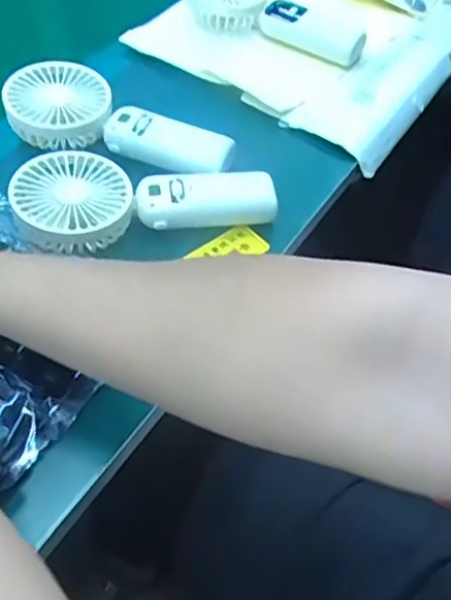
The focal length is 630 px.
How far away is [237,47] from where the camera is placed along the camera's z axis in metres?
0.70

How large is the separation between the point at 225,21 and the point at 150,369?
0.49 meters

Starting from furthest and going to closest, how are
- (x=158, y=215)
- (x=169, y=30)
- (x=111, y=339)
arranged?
(x=169, y=30) > (x=158, y=215) > (x=111, y=339)

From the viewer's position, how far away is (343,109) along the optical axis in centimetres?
69.8

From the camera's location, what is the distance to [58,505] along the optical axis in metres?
0.37

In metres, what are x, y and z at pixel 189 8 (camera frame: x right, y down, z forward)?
(-0.038, -0.311, 0.690)

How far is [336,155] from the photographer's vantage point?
58.0cm

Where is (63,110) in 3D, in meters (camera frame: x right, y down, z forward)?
(-0.137, -0.160, 0.551)

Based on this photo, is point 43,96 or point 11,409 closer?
point 11,409

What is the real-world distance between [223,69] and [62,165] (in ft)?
1.00

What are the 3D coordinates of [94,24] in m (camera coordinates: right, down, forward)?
(-0.308, -0.650, 1.535)

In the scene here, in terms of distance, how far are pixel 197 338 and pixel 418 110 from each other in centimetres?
44.6

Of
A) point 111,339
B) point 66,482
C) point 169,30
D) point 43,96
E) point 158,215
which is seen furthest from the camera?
point 169,30

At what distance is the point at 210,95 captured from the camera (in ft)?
2.06

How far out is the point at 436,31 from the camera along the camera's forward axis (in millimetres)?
729

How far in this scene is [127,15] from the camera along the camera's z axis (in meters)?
1.48

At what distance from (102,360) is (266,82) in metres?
0.49

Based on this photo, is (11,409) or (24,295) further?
(11,409)

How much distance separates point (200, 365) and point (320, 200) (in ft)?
1.21

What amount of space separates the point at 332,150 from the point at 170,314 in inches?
13.14

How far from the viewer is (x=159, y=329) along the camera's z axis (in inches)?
12.07

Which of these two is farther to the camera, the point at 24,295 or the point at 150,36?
the point at 150,36

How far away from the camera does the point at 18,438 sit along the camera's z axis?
1.229 feet
